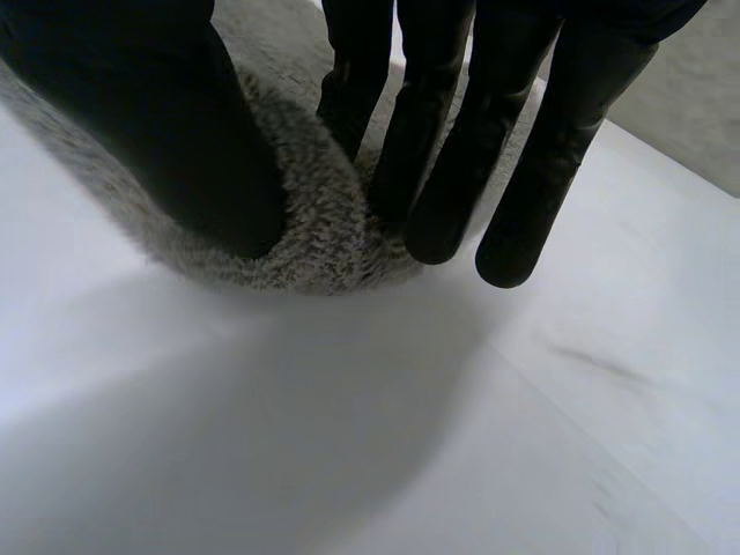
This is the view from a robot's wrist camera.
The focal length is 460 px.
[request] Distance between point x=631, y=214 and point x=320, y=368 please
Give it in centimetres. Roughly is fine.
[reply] 28 cm
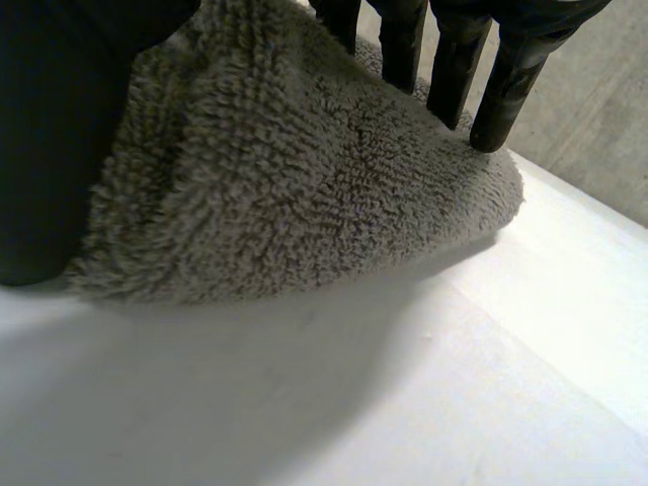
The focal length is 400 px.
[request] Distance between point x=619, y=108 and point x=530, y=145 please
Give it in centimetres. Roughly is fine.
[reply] 12 cm
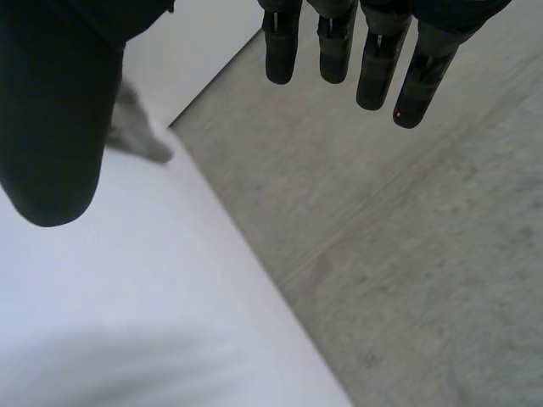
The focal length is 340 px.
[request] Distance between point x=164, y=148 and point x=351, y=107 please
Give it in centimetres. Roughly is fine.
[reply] 41 cm
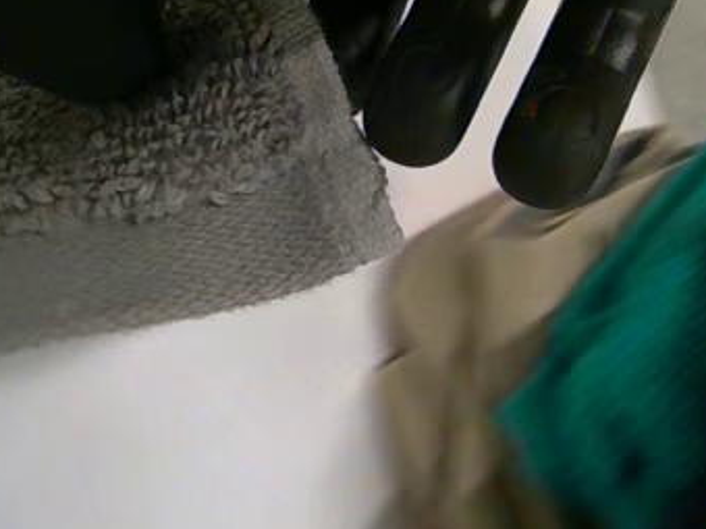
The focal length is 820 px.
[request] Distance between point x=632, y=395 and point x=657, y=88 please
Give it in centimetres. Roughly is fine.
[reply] 49 cm
